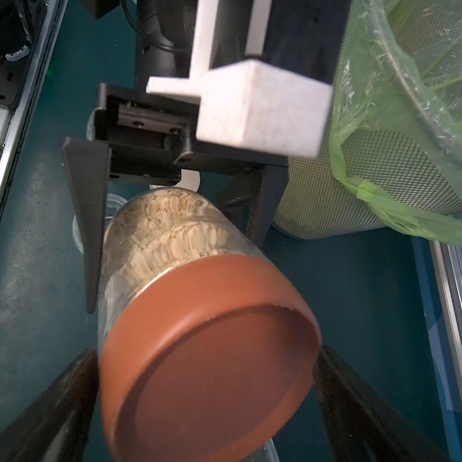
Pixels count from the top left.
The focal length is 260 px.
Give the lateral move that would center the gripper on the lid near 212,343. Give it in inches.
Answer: right: 0.1
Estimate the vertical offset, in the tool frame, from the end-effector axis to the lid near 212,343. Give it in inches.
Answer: up: 0.9
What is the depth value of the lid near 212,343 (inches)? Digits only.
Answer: 3.0
